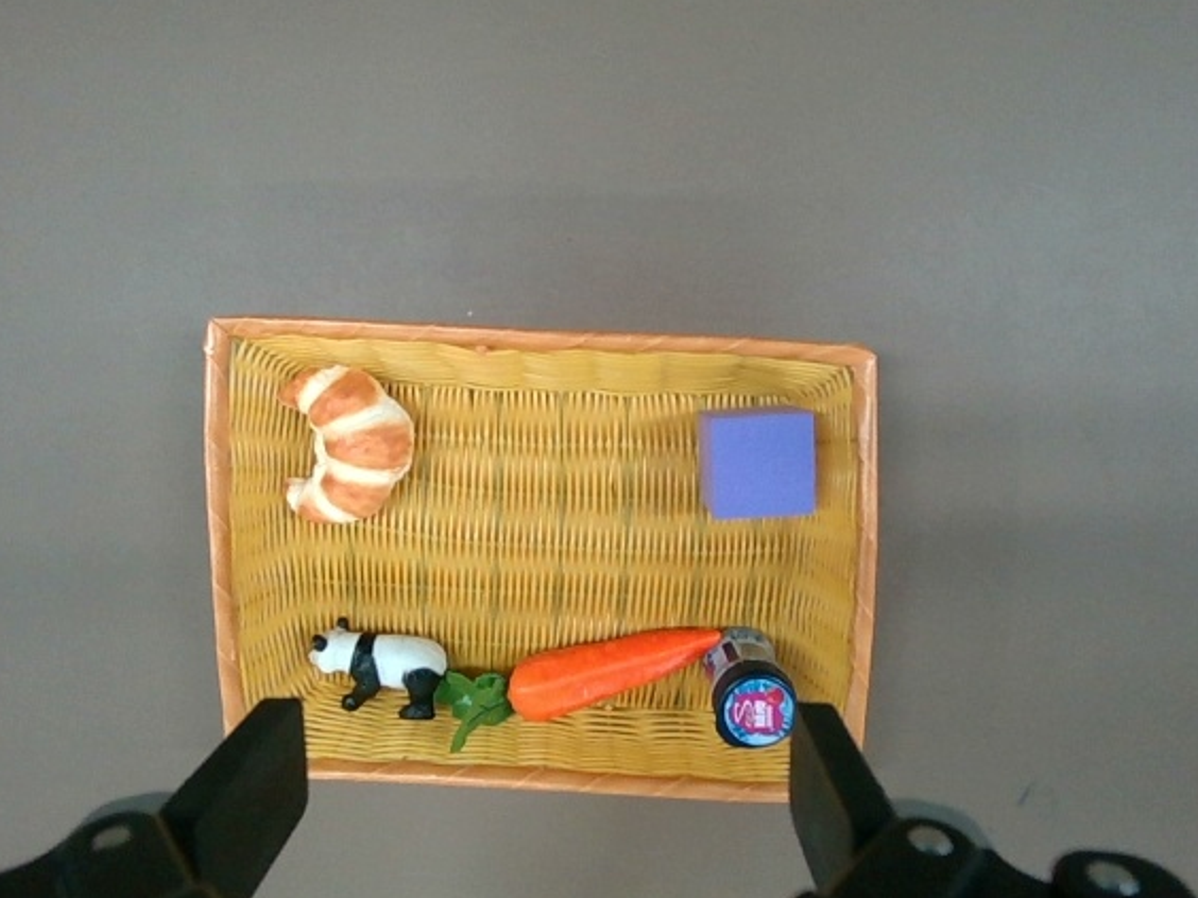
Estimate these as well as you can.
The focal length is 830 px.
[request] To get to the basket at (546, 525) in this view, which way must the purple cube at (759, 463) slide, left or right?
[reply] Left.
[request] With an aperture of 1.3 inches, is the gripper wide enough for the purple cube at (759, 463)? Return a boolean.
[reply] False
